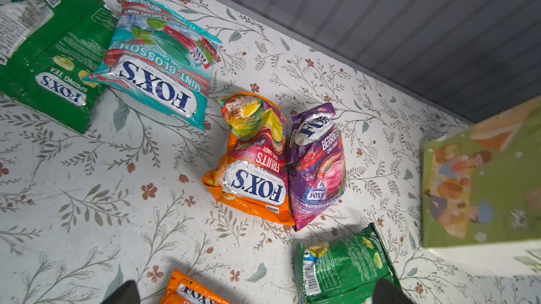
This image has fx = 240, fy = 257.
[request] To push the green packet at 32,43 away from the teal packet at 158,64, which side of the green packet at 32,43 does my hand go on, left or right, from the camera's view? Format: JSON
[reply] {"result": "right"}
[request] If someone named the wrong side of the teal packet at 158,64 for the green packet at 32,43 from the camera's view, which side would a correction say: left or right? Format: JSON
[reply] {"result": "left"}
